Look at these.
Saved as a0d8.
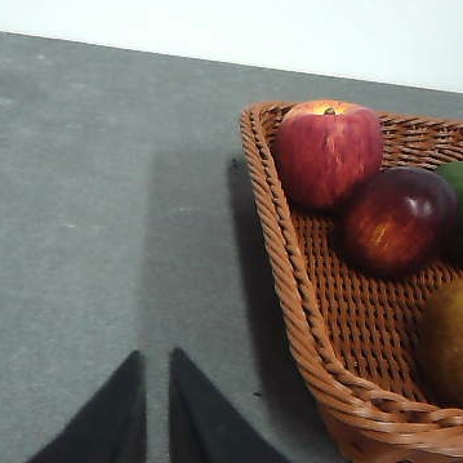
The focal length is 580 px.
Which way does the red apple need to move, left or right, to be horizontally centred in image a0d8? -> left
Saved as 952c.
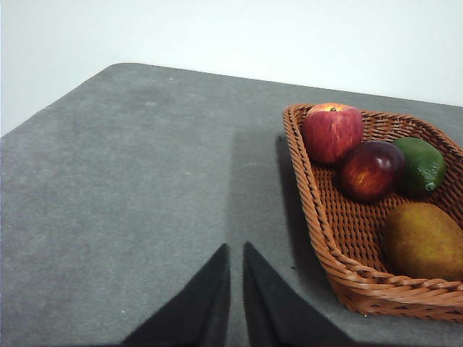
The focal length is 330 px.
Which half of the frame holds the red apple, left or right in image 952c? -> right
